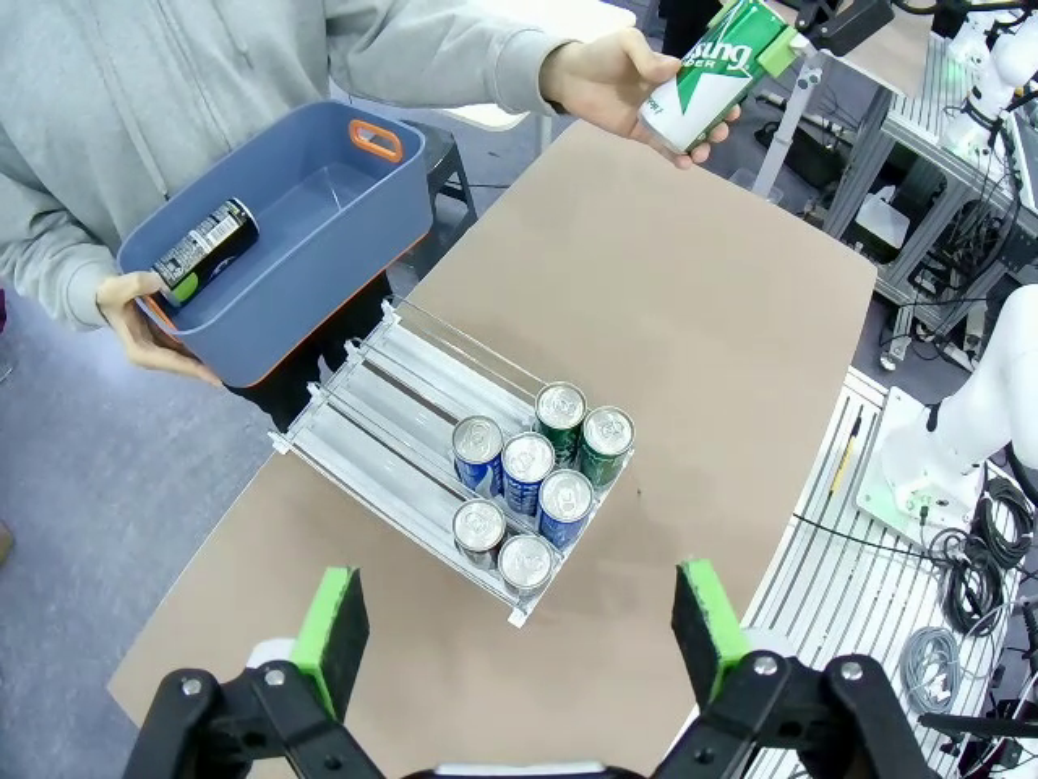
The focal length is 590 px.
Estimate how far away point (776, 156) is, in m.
1.694
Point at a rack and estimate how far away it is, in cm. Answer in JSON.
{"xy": [377, 422], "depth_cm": 71.7}
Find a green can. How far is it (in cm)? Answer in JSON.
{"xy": [607, 434], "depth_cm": 56.8}
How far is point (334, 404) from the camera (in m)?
0.725
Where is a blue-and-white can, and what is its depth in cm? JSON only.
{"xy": [568, 495], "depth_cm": 54.1}
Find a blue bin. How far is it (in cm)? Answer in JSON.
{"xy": [333, 187], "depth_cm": 61.2}
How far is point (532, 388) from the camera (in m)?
0.746
